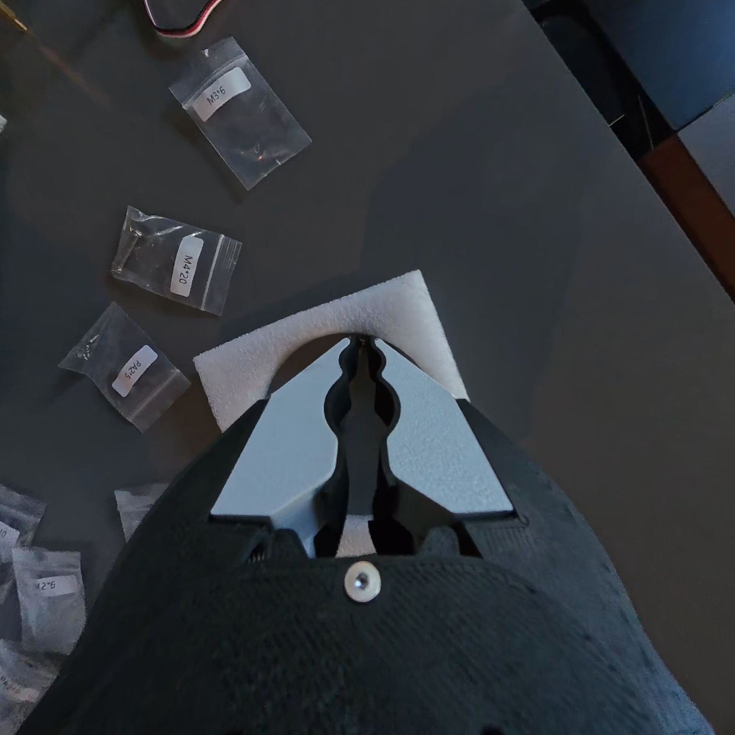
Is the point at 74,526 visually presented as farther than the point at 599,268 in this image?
Yes

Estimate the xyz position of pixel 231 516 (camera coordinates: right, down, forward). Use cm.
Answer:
(-2.8, 3.1, 6.4)

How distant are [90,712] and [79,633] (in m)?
0.210

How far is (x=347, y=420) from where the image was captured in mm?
157

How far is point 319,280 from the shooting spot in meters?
0.156

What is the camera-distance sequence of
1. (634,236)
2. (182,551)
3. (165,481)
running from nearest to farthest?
(182,551), (634,236), (165,481)

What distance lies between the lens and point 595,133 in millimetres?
144

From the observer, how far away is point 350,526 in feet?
0.490

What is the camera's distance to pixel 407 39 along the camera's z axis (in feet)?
0.484

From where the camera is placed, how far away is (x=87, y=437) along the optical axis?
0.548 ft

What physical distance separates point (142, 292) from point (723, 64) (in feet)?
0.969

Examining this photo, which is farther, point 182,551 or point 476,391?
point 476,391

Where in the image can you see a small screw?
(360, 340)

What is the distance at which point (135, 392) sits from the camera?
6.46 inches

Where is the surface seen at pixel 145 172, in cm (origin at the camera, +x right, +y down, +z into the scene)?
(-11.5, -10.1, 15.9)

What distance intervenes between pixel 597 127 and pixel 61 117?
26.8 centimetres

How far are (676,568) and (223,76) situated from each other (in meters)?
0.326

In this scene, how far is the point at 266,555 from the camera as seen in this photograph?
58mm
